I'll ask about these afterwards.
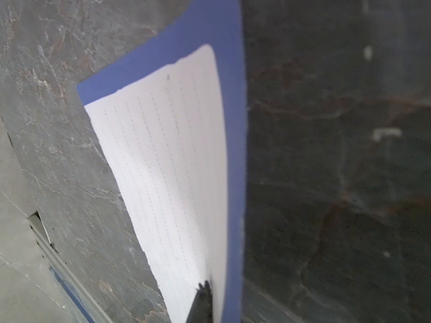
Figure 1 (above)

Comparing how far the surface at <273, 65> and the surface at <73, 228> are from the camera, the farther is the surface at <73, 228>.
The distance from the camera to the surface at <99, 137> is 14 centimeters.
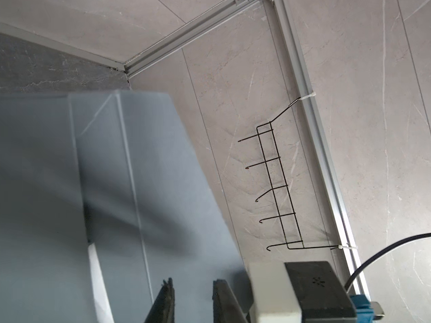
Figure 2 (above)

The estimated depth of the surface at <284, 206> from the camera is 67 centimeters.
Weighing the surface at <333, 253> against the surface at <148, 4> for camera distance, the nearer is the surface at <148, 4>.
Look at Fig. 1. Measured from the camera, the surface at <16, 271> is 40 centimeters away.
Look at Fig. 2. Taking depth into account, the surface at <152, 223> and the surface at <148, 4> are 56 centimeters apart.
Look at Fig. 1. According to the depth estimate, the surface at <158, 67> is 9 centimeters from the camera.
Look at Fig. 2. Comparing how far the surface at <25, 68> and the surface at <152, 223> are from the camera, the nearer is the surface at <152, 223>.
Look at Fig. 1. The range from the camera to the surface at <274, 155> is 7 centimeters.
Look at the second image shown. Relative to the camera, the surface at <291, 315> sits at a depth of 10 centimeters.
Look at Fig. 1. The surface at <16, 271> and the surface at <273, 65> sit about 48 centimeters from each other.
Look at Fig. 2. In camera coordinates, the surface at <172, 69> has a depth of 73 centimeters.
